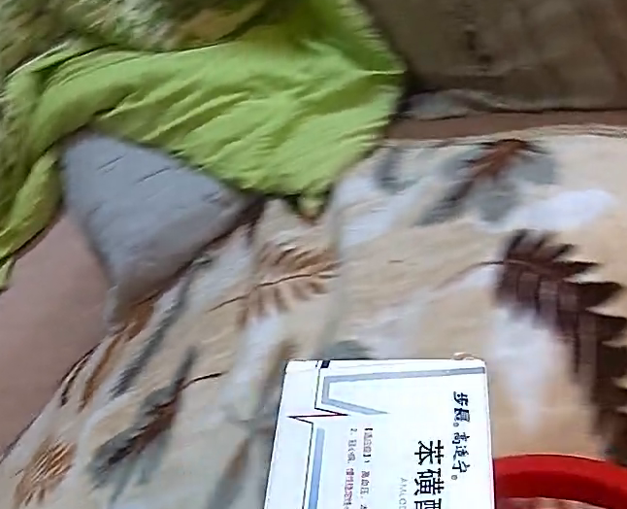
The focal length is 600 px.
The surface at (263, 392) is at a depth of 0.395 metres.
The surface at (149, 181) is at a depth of 0.776 metres.
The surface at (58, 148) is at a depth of 0.877 metres.
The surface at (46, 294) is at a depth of 0.866 metres.
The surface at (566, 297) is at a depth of 0.302 metres.
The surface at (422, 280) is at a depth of 0.381 metres.
